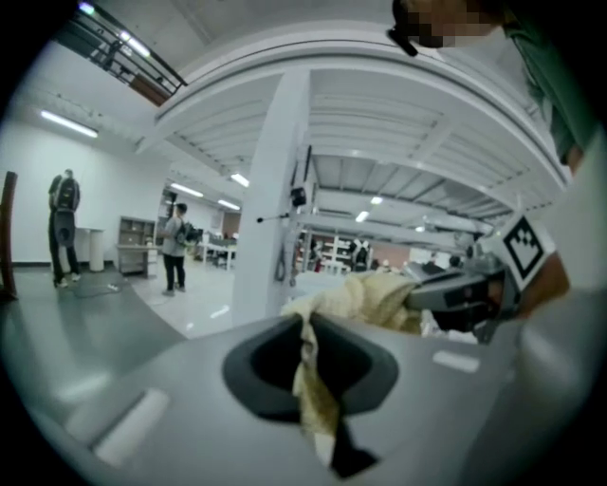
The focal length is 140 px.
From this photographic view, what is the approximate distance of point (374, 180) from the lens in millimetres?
1004

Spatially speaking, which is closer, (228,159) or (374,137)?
(374,137)

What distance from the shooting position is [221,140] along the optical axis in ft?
6.528

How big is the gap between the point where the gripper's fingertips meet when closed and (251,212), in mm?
695

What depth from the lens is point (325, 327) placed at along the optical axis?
86 mm

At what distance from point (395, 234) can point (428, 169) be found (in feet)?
1.553

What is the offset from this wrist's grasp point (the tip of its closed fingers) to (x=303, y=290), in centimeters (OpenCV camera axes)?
(-1.2, 21.1, 65.9)

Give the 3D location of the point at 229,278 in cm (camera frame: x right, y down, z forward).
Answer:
(-202.8, 95.1, 354.7)

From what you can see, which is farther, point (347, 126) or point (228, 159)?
point (228, 159)

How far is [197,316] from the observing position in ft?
5.224

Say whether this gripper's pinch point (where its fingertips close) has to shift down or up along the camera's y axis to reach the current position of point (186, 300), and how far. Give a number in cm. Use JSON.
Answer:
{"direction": "down", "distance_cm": 90.1}

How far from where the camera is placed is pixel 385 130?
142.0cm

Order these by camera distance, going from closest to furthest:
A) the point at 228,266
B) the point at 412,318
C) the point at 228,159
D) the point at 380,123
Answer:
the point at 412,318 → the point at 380,123 → the point at 228,159 → the point at 228,266

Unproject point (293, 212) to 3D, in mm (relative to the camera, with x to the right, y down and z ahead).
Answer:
(-62, -175, 774)

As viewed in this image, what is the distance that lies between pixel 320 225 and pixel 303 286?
385 mm

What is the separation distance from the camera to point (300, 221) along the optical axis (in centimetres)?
76.7

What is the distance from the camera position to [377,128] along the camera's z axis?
4.670 ft

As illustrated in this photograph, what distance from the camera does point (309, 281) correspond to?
1.006m

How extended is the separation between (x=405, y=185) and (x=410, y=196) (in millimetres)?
255

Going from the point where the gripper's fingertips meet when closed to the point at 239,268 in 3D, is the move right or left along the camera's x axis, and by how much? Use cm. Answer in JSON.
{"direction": "left", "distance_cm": 35.6}

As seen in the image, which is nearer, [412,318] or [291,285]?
[412,318]

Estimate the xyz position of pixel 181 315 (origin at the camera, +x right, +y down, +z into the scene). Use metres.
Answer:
(-1.699, 0.995, 1.474)

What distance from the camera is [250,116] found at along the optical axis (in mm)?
1470

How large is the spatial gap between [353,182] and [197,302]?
2786 millimetres

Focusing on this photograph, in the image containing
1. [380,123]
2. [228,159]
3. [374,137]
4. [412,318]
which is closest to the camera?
[412,318]

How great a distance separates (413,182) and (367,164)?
0.412 meters

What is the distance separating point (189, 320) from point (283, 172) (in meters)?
2.133
